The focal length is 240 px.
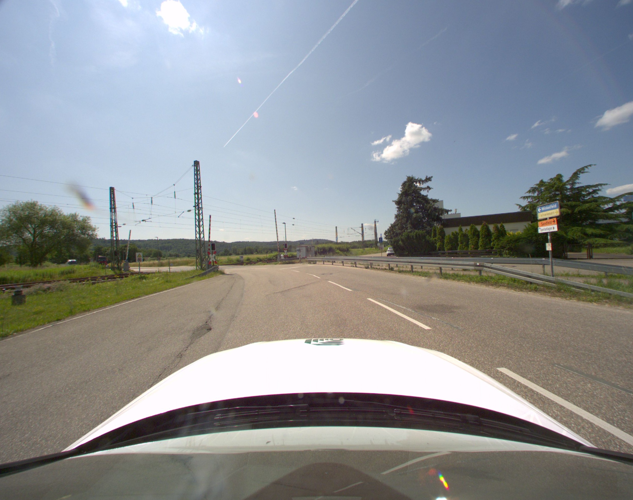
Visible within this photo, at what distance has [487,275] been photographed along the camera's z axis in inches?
372

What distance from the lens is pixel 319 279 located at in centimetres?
1253

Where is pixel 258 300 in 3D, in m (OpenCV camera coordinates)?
(-1.96, 1.61, 7.52)

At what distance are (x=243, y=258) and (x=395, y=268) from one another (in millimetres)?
39735

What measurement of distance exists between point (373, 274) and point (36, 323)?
1289cm

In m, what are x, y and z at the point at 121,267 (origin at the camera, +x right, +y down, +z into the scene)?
(-27.86, 2.66, 33.14)

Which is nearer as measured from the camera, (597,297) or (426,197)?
(597,297)

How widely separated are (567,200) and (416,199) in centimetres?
2166

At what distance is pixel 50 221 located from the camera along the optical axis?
133ft

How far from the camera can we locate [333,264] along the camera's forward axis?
2303cm

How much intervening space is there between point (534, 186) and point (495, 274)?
128ft

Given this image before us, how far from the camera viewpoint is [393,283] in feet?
33.5

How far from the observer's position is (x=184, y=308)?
6820 mm

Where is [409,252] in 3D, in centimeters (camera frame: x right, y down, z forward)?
(977, 38, 2624)

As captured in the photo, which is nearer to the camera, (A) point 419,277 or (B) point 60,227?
(A) point 419,277

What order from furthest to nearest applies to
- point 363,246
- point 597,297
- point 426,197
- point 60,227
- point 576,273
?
1. point 363,246
2. point 60,227
3. point 426,197
4. point 576,273
5. point 597,297

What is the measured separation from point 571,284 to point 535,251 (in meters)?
13.3

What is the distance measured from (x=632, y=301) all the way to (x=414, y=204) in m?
27.0

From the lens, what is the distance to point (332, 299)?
7238 millimetres

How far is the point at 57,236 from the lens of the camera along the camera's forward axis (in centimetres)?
4257

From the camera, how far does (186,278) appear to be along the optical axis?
16062 mm

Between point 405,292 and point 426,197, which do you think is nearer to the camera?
point 405,292

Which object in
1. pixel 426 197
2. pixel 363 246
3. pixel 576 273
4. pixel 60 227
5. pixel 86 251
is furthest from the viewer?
pixel 363 246
